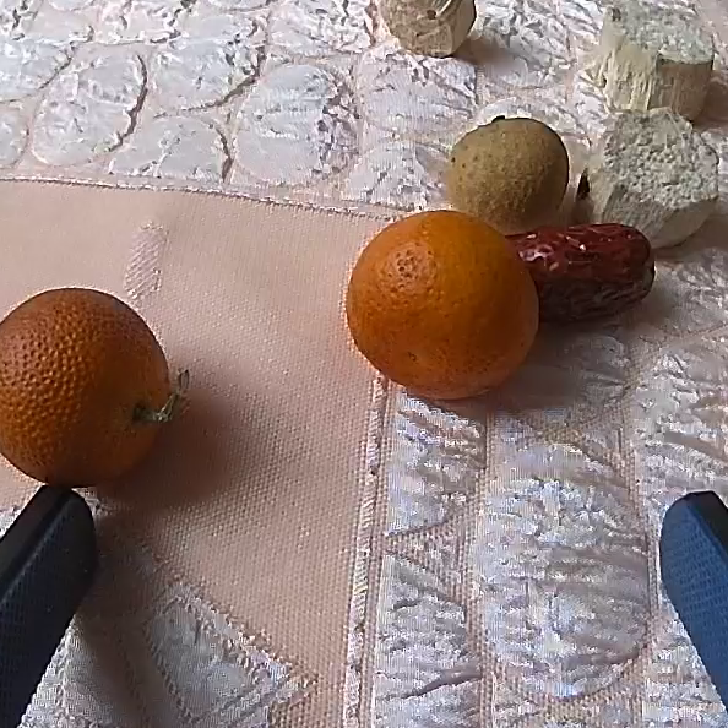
Held up as a printed transparency and seen from its reverse side, which side of the brown fruit seen at (587,272) would the orange seen at (438,294) be on, right or left? Answer: Right
Viewing this photo the right way up, on which side of the orange seen at (438,294) does the brown fruit seen at (587,272) appear: right or left? Answer: Right
